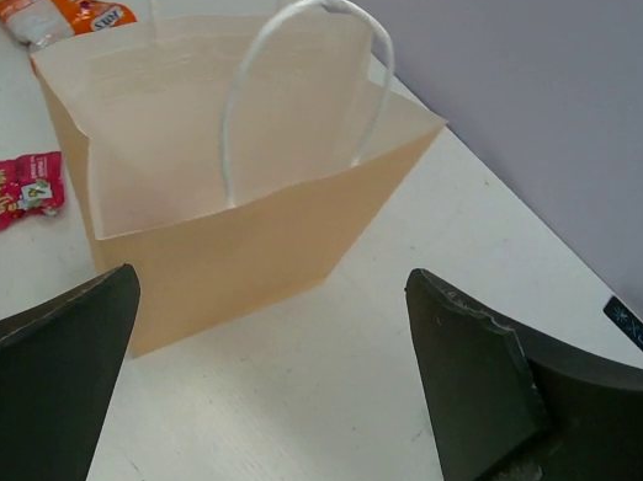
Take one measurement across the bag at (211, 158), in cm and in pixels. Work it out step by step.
True span ≈ 19.0 cm
Opposite edges: (80, 205), (393, 93)
Span in the image = √((393 - 80)² + (205 - 93)²) = 332 px
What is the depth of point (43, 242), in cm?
47.1
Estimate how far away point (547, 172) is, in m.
0.592
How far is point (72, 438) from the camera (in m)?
0.106
